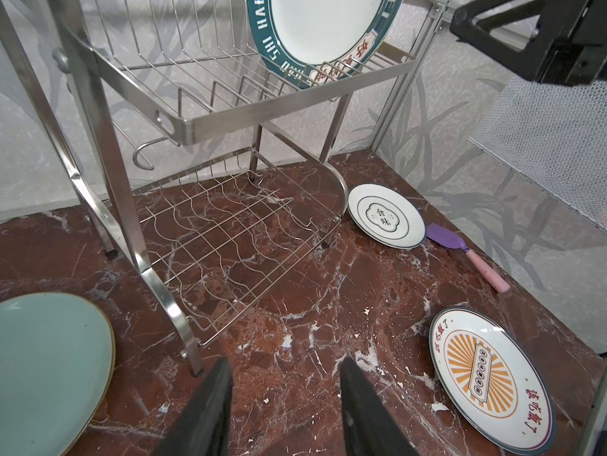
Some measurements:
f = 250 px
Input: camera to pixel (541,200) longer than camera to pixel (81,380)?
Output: yes
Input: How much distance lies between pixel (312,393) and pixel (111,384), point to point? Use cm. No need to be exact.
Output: around 26 centimeters
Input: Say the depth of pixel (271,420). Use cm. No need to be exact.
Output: around 32 centimeters
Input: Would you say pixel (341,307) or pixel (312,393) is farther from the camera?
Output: pixel (341,307)
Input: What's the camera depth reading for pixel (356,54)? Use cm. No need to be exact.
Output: around 28 centimeters
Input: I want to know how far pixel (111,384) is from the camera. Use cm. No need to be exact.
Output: around 30 centimeters
